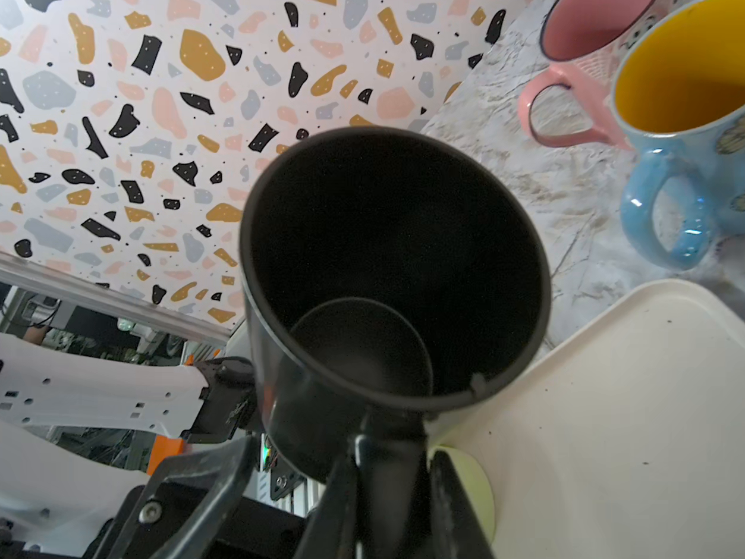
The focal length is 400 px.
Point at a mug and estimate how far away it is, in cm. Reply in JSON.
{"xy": [720, 132], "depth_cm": 19.2}
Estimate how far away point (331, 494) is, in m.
0.072
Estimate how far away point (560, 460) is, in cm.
28.7
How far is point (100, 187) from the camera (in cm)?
66.2
